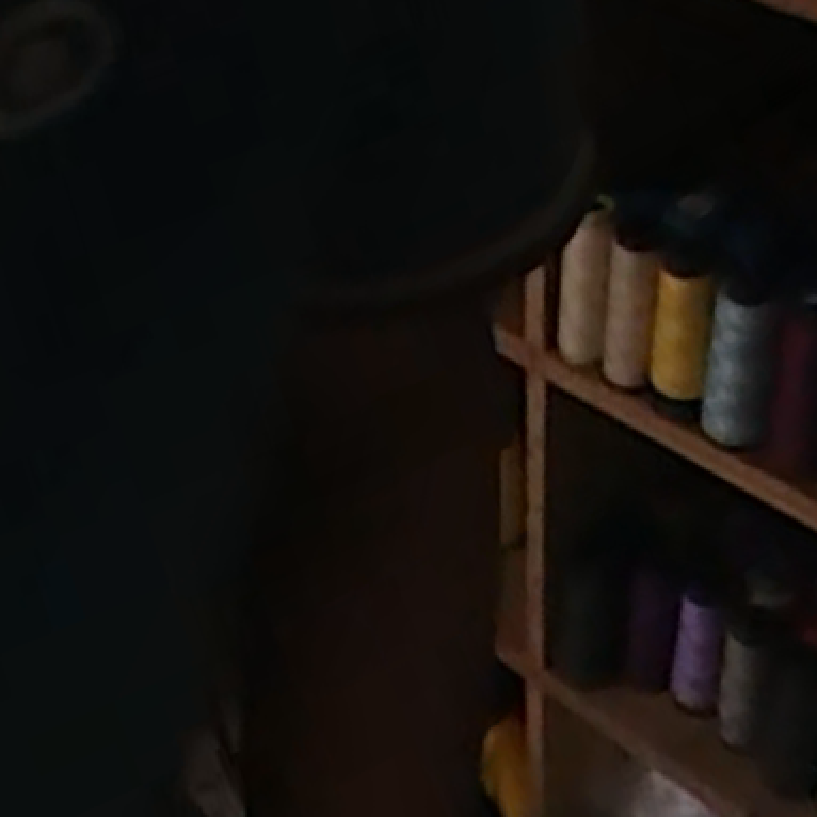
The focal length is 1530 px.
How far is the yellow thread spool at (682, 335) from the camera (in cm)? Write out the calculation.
Edges: (688, 274), (672, 401)
Physical size: about 7.8 cm
Size in the image = sqrt((688 - 672)^2 + (401 - 274)^2) = 128 px
Depth = focal length * physical size / size in the image = 1530 * 7.8 / 128 = 93.2 cm
